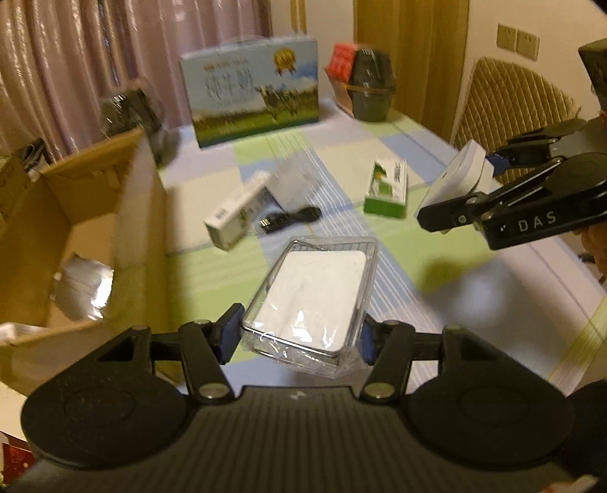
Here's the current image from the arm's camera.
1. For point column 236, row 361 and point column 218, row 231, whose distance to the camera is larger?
Point column 218, row 231
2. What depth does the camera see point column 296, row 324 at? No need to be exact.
About 133 millimetres
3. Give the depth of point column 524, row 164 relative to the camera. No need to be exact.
About 160 millimetres
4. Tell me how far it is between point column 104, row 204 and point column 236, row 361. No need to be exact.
About 362 millimetres
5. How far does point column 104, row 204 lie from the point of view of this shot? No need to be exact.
About 404 millimetres
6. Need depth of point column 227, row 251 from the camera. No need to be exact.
About 355 millimetres
